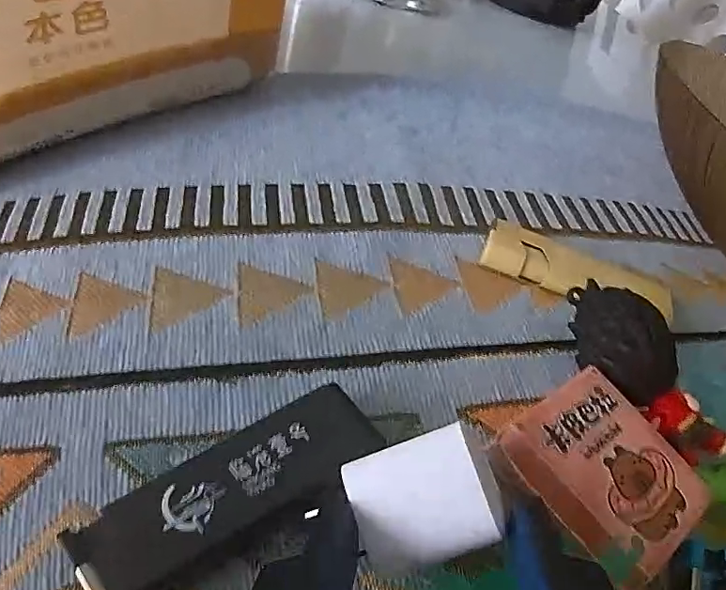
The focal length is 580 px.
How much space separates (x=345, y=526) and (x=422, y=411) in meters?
0.062

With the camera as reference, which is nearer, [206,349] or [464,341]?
[206,349]

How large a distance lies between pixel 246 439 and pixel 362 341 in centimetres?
5.5

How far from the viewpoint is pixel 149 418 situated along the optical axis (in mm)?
145

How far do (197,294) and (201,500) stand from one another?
2.95 inches

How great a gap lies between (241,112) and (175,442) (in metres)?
0.170

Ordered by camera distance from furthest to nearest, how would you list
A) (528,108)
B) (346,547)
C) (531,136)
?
(528,108) → (531,136) → (346,547)

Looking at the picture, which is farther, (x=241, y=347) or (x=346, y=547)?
(x=241, y=347)

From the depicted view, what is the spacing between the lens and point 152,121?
0.242 metres

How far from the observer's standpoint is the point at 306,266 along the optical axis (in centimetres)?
19.5

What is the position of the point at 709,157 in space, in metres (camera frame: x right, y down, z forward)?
(0.143, -0.063, 0.208)

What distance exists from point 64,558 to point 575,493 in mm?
127

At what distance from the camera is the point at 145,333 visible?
0.164 metres

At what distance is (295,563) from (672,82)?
251mm

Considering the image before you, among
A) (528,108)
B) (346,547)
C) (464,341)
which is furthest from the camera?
(528,108)

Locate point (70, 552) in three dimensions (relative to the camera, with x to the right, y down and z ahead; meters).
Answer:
(-0.065, 0.053, 0.105)

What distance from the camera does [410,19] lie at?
405 millimetres

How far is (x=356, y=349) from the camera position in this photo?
0.174 metres

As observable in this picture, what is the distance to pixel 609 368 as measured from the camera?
166 mm

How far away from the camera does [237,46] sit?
23.6cm

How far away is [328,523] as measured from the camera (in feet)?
0.343

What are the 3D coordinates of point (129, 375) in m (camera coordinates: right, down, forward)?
(-0.067, 0.021, 0.153)

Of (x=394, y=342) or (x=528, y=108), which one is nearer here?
(x=394, y=342)
